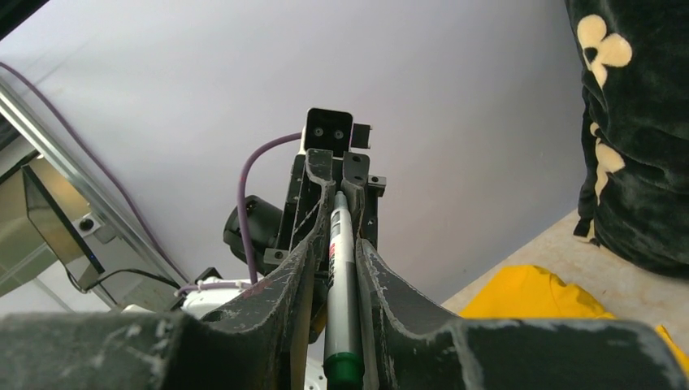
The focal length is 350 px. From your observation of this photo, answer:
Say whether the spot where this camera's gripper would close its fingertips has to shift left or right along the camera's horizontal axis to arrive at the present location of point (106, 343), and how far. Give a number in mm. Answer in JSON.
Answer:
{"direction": "left", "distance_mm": 19}

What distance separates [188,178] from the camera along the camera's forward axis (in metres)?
0.707

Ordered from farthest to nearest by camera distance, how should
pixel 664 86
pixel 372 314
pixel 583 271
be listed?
pixel 583 271, pixel 664 86, pixel 372 314

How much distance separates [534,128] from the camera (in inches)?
28.08

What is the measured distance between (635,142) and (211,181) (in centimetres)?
68.3

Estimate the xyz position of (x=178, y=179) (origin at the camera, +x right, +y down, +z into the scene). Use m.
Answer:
(-0.336, -0.037, 0.707)

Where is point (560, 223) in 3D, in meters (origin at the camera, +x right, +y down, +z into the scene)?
(0.443, 0.053, 0.717)

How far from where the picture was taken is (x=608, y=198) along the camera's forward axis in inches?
19.52

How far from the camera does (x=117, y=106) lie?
2.184 feet

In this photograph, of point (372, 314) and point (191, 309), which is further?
point (191, 309)

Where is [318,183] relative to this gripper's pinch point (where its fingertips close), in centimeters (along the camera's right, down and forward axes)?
(-1.3, -3.0, 7.8)

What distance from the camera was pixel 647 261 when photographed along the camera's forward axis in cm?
47.4

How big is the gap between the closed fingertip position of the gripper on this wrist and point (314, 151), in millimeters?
142

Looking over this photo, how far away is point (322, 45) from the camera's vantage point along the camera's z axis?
65.5 centimetres

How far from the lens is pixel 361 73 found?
2.201 feet

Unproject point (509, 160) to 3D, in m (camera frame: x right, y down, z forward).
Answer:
(0.341, -0.077, 0.728)

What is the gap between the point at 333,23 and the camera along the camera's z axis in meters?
0.646

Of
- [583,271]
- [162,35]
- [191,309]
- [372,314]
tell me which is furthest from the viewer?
[162,35]

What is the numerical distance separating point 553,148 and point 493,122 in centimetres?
14.4

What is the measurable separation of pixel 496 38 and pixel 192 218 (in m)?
0.701

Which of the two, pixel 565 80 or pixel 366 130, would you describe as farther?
pixel 565 80

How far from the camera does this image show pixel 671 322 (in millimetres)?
436

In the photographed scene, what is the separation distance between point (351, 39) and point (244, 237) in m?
0.484

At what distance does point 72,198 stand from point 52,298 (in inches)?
118.64

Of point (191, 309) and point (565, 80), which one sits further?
point (565, 80)

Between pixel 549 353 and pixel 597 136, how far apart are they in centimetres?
59.1

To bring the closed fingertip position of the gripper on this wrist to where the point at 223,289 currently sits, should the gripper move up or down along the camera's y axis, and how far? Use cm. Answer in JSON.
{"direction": "down", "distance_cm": 10.6}
